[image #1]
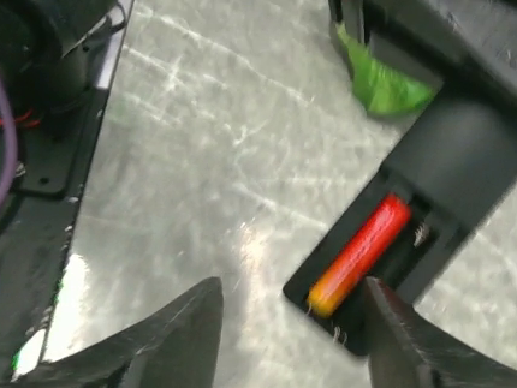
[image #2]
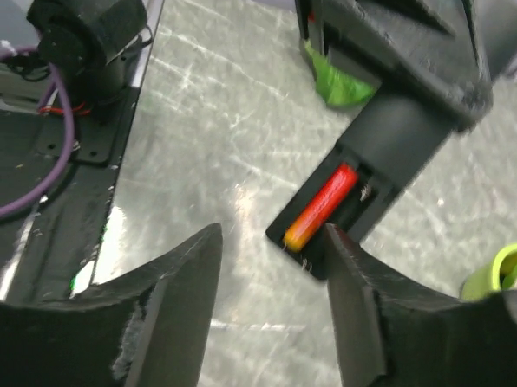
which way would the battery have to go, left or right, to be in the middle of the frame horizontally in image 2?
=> Left
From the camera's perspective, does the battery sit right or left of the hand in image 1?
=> Right
